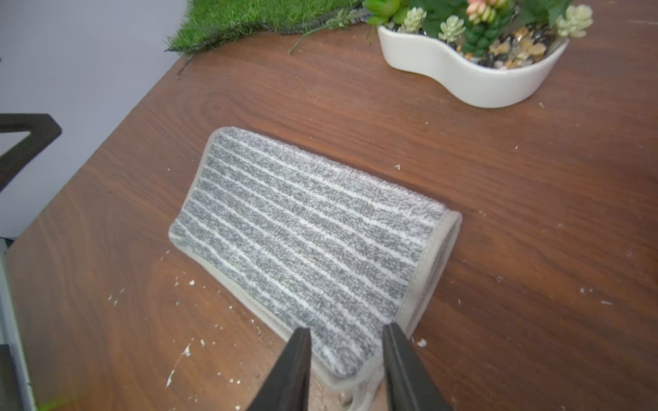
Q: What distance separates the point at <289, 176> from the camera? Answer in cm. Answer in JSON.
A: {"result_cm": 21.6}
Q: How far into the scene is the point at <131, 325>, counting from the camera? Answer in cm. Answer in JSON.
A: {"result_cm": 22.6}
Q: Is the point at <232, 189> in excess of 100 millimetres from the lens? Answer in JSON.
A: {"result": true}
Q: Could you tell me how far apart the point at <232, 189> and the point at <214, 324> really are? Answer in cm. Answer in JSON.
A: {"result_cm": 11.8}
